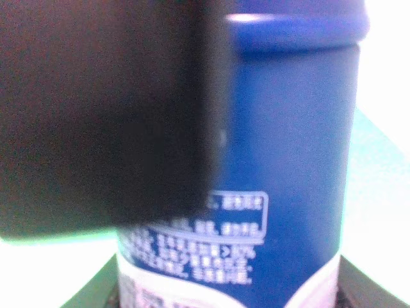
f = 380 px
d(the surface at (409, 54), the surface at (389, 297)) (mm) ... 362
the surface at (409, 54) depth value (mm) ... 393
camera range to the surface at (389, 297) (mm) ... 99
